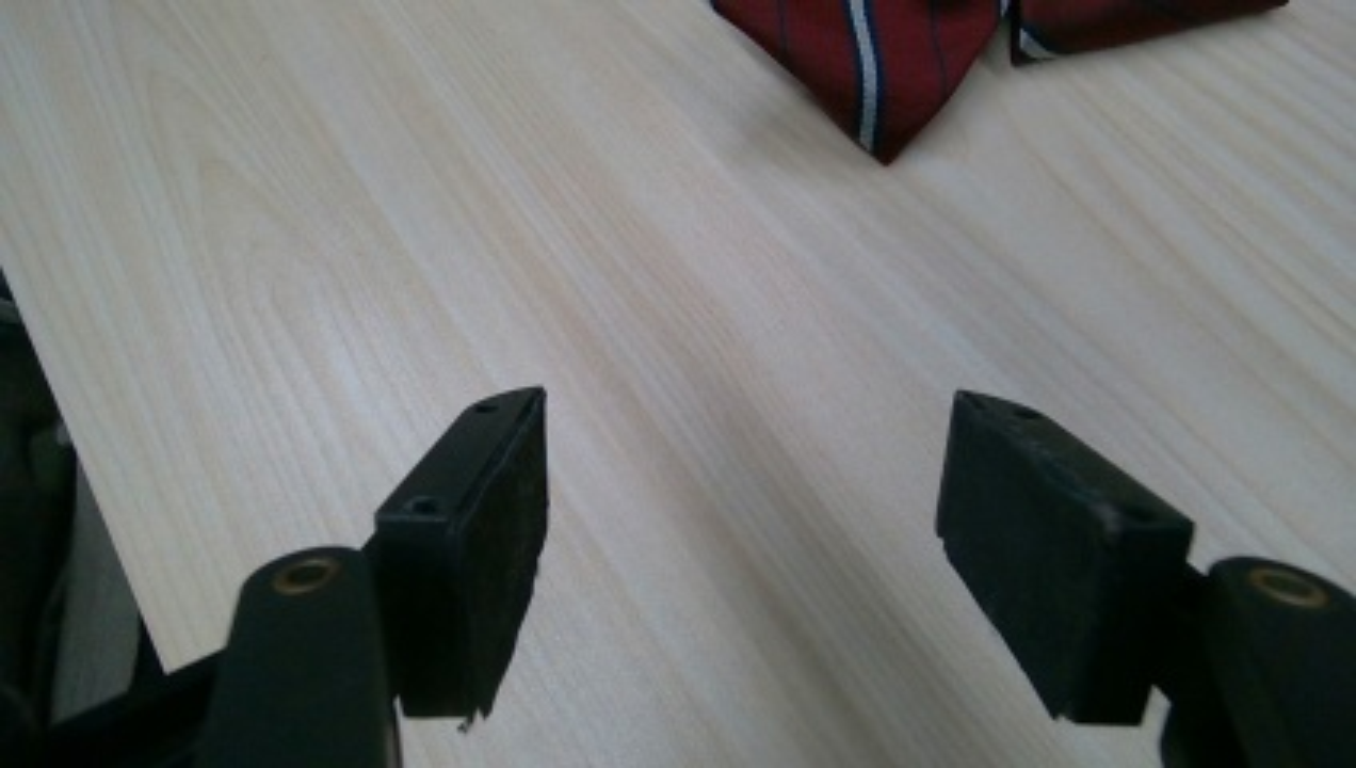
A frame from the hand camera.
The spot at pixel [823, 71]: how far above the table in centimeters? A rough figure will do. It's 2 cm up.
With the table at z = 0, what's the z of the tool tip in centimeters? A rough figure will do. The drop is 5 cm.
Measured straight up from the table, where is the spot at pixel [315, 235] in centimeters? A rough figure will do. It's 0 cm up.
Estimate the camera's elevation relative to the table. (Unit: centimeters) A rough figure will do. It's 16 cm up.
